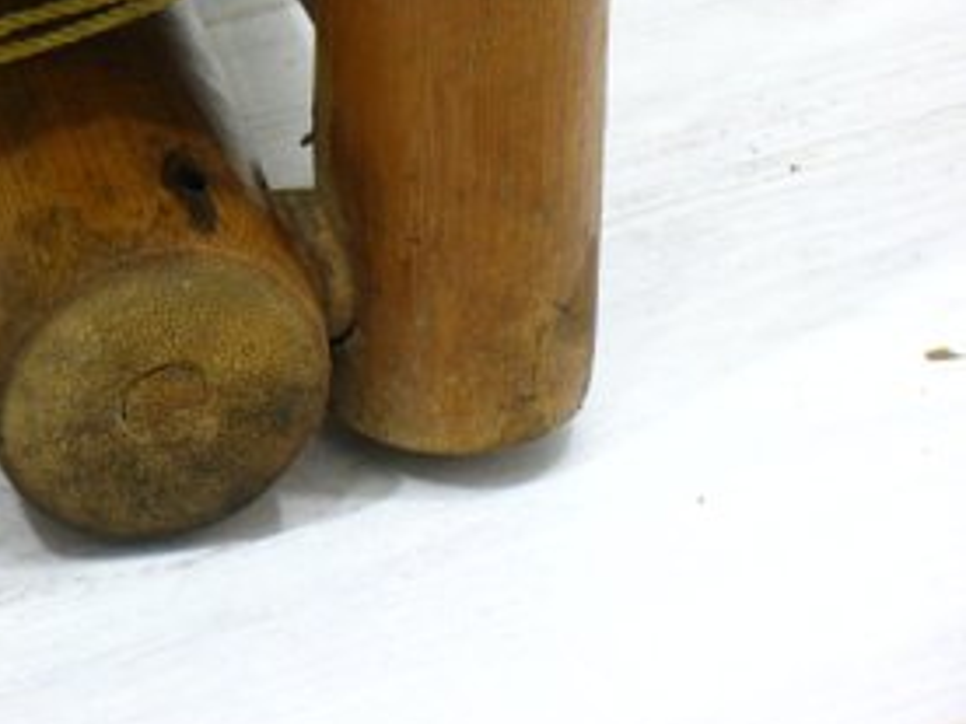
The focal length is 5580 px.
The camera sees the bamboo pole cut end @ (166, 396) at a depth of thirty-seven inches.
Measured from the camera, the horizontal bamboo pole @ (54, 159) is thirty-seven inches away.
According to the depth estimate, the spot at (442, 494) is thirty-eight inches from the camera.
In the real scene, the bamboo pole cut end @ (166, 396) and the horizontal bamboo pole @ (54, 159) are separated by two inches, point to point.
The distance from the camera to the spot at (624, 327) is forty inches.
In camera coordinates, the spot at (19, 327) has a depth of thirty-six inches.
